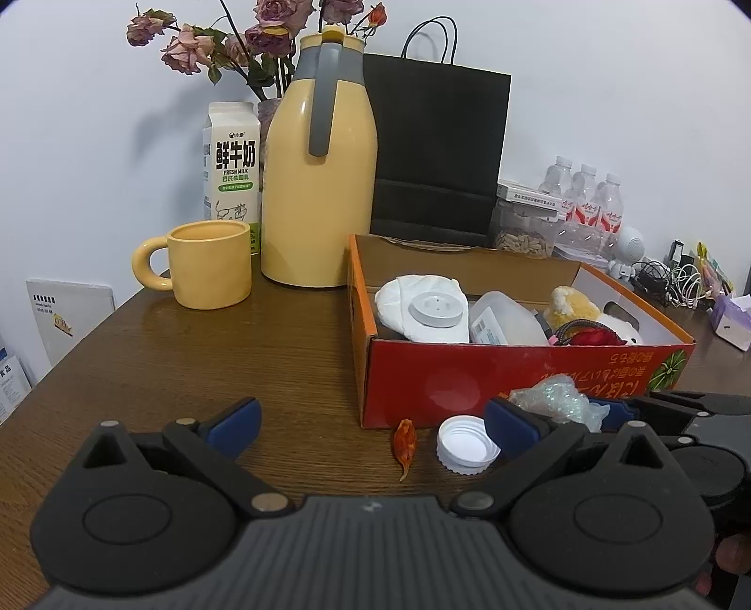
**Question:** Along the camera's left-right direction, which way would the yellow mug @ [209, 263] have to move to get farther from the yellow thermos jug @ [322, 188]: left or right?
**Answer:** left

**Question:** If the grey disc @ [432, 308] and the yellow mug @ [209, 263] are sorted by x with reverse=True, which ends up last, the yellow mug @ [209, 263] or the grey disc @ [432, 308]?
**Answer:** the yellow mug

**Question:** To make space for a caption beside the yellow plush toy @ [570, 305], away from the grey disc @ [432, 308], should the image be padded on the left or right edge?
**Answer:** right

